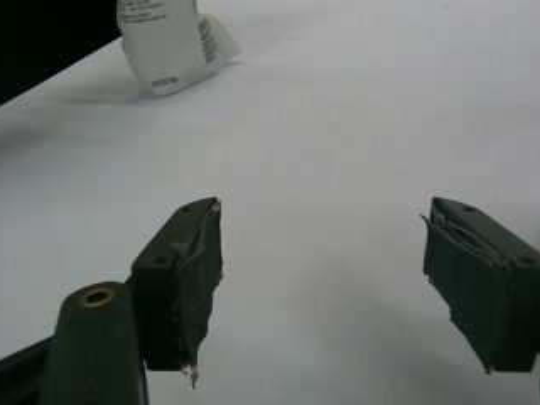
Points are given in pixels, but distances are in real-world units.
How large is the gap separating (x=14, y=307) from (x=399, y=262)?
0.164m

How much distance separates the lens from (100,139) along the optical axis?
259mm

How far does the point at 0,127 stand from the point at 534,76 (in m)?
0.388

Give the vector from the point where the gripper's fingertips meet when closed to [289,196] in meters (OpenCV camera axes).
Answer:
(-0.006, -0.009, 0.065)

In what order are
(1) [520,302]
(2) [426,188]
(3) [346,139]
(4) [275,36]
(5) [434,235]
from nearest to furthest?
(1) [520,302], (5) [434,235], (2) [426,188], (3) [346,139], (4) [275,36]

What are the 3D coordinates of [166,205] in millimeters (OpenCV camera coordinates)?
(-53, 1, 192)

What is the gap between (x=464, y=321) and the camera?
7.8 cm

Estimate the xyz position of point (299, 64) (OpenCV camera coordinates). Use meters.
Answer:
(0.022, -0.103, 0.273)

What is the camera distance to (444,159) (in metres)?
0.169

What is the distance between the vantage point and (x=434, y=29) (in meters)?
0.267

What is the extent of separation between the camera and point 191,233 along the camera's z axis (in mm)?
82

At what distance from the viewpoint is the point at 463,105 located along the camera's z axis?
0.637 feet

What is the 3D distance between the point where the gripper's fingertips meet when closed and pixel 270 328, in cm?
4.6

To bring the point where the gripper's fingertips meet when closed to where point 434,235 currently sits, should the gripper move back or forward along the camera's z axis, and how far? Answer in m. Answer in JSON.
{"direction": "back", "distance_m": 0.023}

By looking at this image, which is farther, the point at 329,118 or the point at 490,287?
the point at 329,118

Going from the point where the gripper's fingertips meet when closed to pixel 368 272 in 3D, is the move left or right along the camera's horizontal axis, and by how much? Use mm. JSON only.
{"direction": "right", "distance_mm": 22}

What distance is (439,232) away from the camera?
86mm

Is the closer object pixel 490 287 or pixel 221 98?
pixel 490 287

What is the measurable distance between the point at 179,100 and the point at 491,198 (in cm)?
21.8

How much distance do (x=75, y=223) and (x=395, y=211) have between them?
16.3 cm

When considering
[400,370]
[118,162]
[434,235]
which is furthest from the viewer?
[118,162]

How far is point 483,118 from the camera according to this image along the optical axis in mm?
183

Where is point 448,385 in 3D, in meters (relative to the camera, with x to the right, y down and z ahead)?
(0.053, 0.054, 0.105)

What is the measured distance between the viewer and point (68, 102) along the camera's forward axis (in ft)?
1.047

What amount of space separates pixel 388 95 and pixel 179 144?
0.434 ft

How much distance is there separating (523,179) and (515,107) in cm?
5.6

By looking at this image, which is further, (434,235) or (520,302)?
(434,235)
